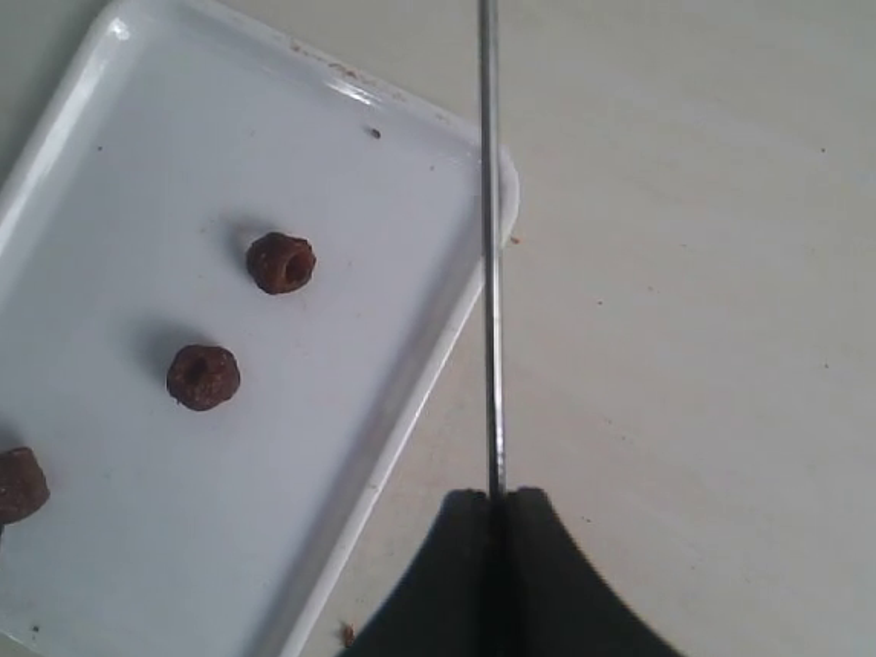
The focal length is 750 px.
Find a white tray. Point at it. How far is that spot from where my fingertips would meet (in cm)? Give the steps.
Where the fingertips would meet: at (493, 548), depth: about 12.0 cm
White tray: at (171, 576), depth: about 30.3 cm
Forward = object depth - fingertip depth = 30.3 - 12.0 = 18.3 cm
Right of the fingertips: about -12.6 cm
Down from the fingertips: about 6.2 cm
Distance = sqrt(forward^2 + right^2 + down^2) = sqrt(18.3^2 + (-12.6)^2 + 6.2^2) = 23.1 cm
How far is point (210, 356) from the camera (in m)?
0.29
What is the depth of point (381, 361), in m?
0.30
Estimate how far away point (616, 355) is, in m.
0.30
